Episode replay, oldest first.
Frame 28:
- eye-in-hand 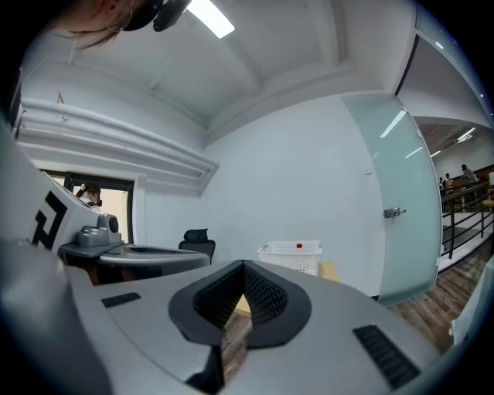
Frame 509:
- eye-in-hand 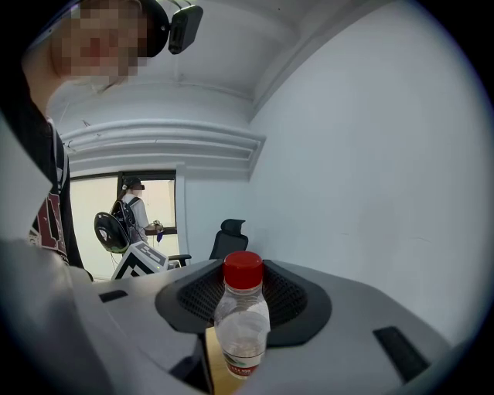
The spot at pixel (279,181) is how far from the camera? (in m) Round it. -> About 1.1 m
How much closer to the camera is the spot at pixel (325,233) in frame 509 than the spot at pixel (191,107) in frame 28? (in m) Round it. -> 1.0 m
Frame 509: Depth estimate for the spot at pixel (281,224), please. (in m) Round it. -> About 1.1 m
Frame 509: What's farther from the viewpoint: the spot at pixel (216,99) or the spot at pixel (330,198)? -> The spot at pixel (216,99)
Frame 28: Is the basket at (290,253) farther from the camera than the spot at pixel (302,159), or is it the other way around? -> The spot at pixel (302,159)
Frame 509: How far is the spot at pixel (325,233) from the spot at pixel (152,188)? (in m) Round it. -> About 2.0 m
